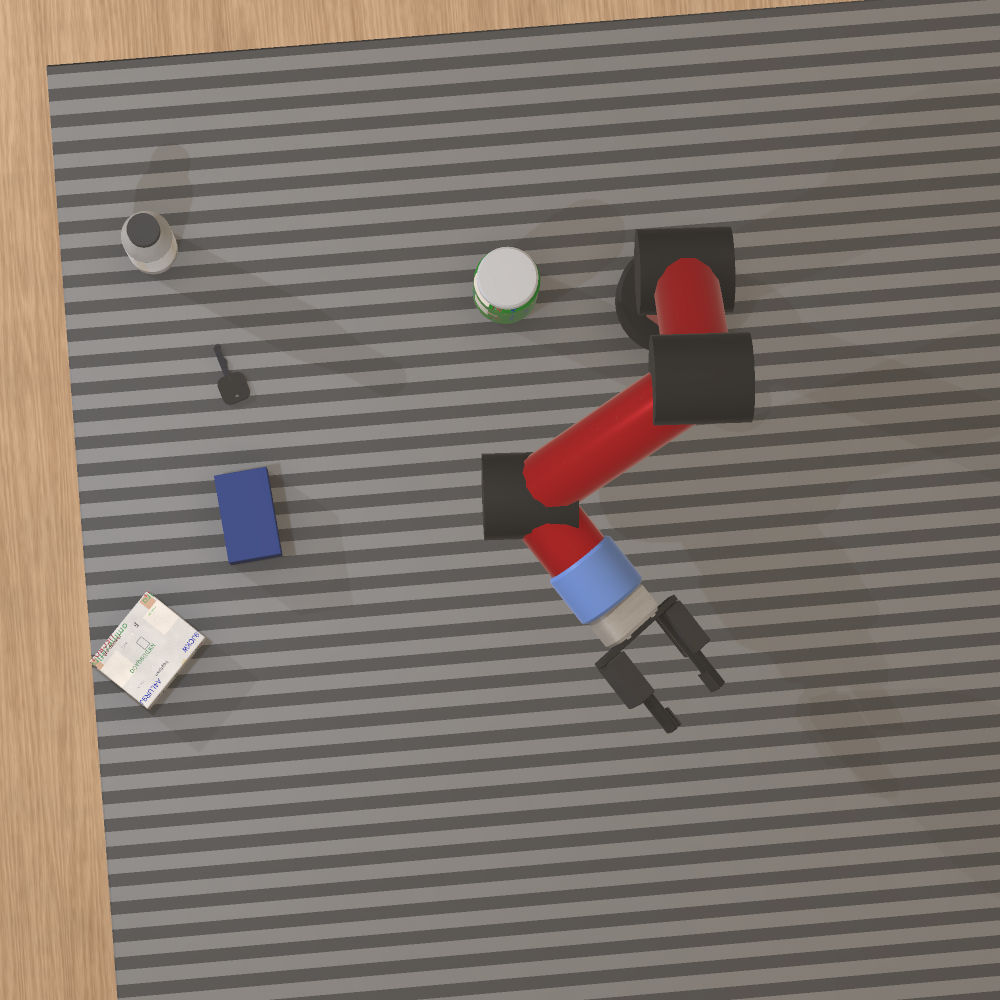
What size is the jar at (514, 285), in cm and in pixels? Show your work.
Actual size ≈ 6.1 cm
Edges: (473, 285), (539, 285)
Size in pixels = 539 - 473 = 66 px
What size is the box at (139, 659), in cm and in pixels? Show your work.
Actual size ≈ 8.3 cm
Edges: (119, 685), (176, 615)
Size in pixels = √((176 - 119)² + (685 - 615)²) = 90 px
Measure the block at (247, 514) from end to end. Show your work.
Actual size ≈ 8.5 cm
Edges: (240, 471), (255, 560)
Size in pixels = √((255 - 240)² + (560 - 471)²) = 90 px
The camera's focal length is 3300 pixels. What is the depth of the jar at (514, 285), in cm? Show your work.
Distance = focal length × actual size / size in pixels = 3300 × 6.1 / 66 = 305.0 cm
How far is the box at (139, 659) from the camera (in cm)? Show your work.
Distance = focal length × actual size / size in pixels = 3300 × 8.3 / 90 = 304.3 cm
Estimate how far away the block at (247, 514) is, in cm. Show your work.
Distance = focal length × actual size / size in pixels = 3300 × 8.5 / 90 = 311.7 cm
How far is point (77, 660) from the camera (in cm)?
376.2
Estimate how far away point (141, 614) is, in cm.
306.1
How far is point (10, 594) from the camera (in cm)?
376.7
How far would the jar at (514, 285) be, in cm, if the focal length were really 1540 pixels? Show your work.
Distance = focal length × actual size / size in pixels = 1540 × 6.1 / 66 = 142.3 cm
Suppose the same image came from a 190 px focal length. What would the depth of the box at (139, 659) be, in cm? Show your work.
Distance = focal length × actual size / size in pixels = 190 × 8.3 / 90 = 17.5 cm
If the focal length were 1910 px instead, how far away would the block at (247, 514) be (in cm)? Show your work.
Distance = focal length × actual size / size in pixels = 1910 × 8.5 / 90 = 180.4 cm
